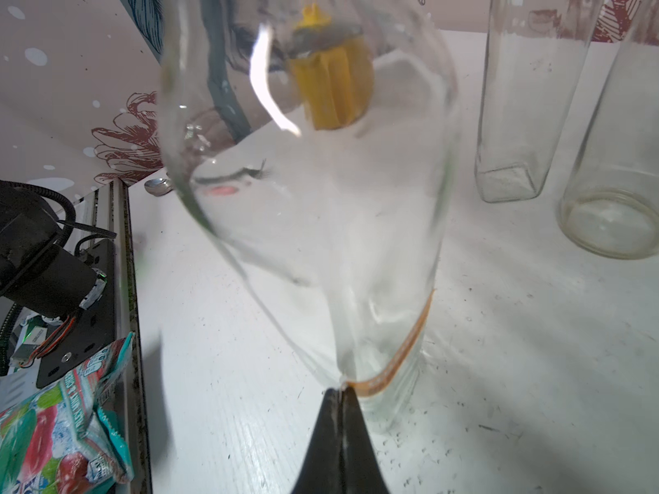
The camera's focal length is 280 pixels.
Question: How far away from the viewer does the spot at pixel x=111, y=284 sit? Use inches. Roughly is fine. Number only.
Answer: 14

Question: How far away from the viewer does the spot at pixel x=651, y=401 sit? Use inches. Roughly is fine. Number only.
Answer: 6

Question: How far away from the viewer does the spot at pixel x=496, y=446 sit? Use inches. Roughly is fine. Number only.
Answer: 6

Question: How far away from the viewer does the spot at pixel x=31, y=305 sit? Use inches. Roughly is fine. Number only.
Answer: 12

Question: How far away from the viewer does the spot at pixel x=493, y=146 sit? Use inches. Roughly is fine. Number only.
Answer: 9

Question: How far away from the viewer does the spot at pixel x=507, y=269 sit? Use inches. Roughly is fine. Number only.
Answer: 9

